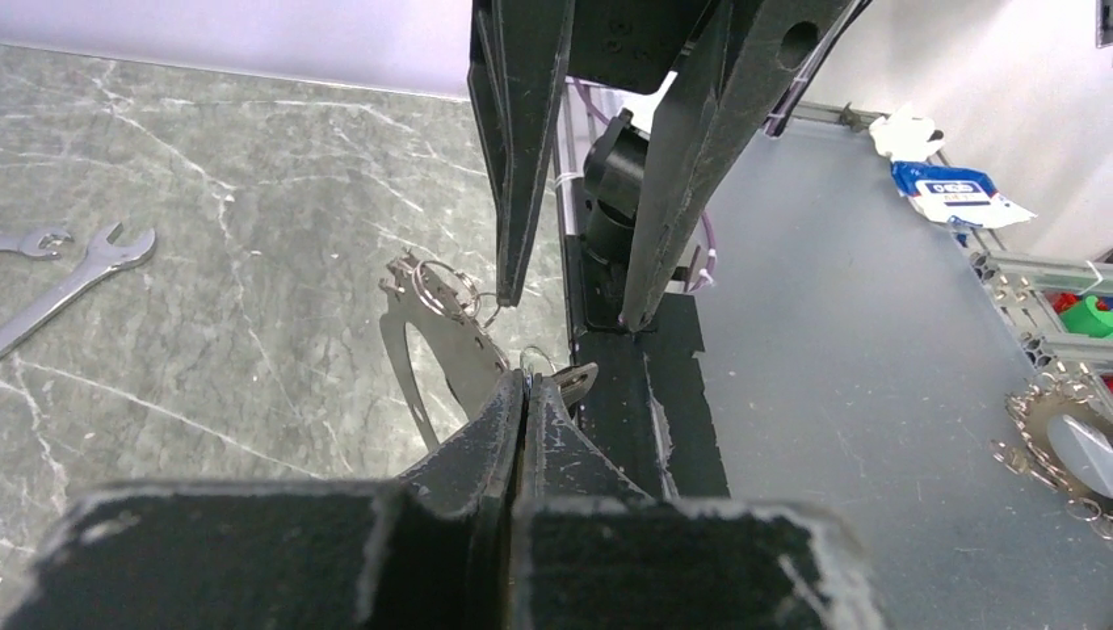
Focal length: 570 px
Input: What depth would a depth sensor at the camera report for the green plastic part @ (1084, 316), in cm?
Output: 64.8 centimeters
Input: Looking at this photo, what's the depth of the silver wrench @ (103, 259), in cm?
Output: 46.0 centimeters
